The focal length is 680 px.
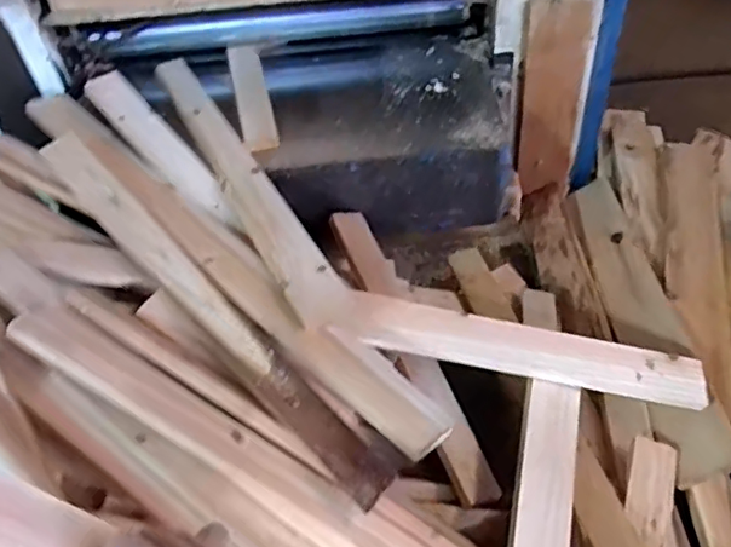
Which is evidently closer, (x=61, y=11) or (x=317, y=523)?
(x=317, y=523)

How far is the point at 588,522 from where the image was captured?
2.018ft

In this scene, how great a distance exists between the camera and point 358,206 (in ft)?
2.589

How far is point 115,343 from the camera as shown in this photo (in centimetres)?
58.9

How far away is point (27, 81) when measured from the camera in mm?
854

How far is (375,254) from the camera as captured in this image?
0.788m

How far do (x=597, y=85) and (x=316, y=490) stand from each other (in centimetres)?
65.2

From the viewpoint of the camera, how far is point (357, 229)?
786 mm

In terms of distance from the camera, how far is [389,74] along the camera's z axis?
863 millimetres

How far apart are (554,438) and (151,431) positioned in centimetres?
36.2

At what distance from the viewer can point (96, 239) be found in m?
0.713

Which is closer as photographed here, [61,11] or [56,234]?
[56,234]

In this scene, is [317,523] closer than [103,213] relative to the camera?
Yes

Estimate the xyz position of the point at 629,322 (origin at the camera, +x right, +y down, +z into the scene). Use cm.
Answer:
(31.6, 5.9, 80.7)

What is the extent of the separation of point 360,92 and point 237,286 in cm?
33.8

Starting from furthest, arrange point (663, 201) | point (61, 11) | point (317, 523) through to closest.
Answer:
point (663, 201) > point (61, 11) > point (317, 523)

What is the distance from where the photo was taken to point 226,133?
0.785m

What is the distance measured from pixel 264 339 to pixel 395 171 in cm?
26.3

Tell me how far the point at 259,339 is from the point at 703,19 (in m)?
1.971

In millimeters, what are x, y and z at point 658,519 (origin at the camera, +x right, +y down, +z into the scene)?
(269, 226, 620)

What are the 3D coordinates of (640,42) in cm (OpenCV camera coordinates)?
(86.6, -72.5, 212.7)

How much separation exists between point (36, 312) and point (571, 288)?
62.2cm

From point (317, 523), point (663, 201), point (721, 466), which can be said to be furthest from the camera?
point (663, 201)
